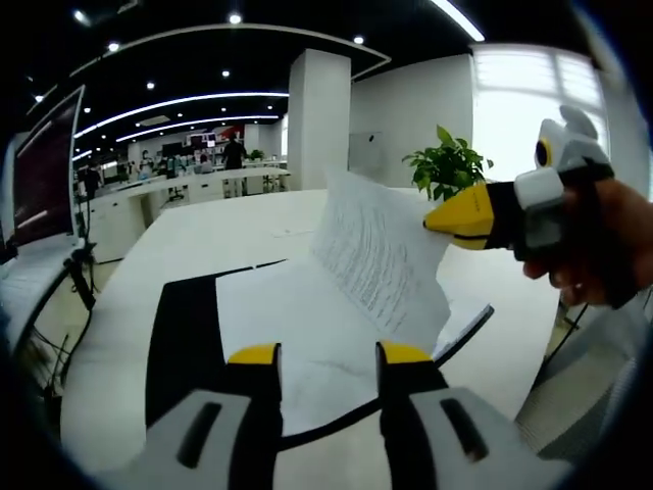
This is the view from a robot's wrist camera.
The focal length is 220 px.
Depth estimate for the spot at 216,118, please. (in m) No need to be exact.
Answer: 5.1 m.
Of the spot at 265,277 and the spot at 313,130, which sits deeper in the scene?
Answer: The spot at 313,130.
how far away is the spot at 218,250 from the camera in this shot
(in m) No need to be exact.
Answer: 0.5 m.
